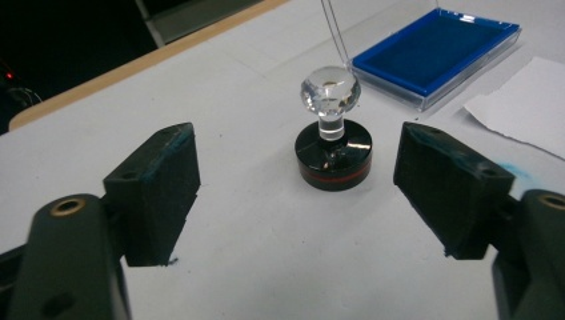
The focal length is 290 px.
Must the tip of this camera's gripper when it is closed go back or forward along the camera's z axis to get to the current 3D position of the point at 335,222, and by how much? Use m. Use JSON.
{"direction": "forward", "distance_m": 0.075}

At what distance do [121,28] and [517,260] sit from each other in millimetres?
1790

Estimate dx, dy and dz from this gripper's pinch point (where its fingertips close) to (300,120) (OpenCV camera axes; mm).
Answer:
(11, -30, 148)

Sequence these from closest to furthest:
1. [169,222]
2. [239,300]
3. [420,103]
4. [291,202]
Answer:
[169,222] < [239,300] < [291,202] < [420,103]

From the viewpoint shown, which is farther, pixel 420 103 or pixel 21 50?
pixel 21 50

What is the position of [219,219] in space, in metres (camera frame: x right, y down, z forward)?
(-0.044, 0.041, 0.200)

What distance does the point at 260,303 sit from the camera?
0.16 m

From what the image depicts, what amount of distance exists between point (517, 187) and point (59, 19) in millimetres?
1794

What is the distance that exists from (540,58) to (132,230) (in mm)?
336

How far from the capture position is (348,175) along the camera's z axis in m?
0.19

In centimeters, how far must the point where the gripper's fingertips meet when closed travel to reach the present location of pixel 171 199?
4.7

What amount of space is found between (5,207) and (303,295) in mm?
269

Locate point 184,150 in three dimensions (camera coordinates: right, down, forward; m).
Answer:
(-0.032, -0.003, 0.095)

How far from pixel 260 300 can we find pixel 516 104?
234 mm

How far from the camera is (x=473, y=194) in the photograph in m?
0.07

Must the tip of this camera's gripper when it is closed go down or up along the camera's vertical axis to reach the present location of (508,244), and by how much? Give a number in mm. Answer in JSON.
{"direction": "down", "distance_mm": 25}

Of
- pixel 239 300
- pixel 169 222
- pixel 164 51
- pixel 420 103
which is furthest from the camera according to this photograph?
pixel 164 51

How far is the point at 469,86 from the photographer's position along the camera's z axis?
0.24 meters

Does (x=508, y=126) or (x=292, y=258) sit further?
(x=508, y=126)

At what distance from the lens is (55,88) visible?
4.888ft

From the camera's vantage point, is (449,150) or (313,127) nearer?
(449,150)

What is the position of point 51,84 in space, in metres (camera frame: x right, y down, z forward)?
(-1.188, -0.389, 1.470)

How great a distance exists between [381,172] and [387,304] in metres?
0.09

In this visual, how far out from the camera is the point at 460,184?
79mm

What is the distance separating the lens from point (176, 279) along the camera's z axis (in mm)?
176

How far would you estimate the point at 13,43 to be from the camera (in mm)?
1320

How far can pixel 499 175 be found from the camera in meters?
0.07
